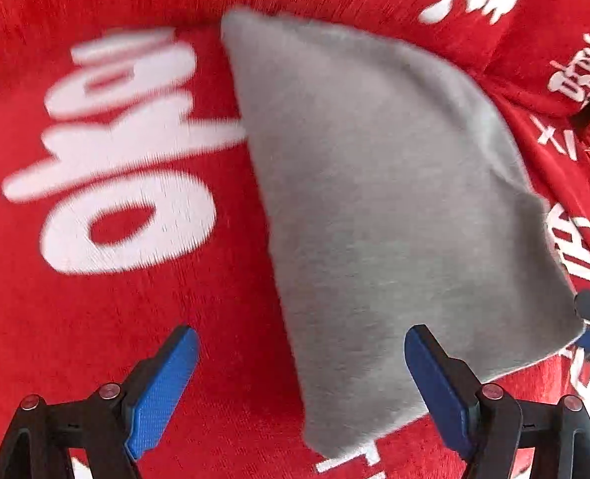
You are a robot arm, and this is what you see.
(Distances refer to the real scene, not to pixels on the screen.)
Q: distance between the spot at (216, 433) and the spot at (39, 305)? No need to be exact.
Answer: About 5 in.
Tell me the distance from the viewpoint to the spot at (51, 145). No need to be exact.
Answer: About 7 in from the camera.
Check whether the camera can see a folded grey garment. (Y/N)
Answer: Y
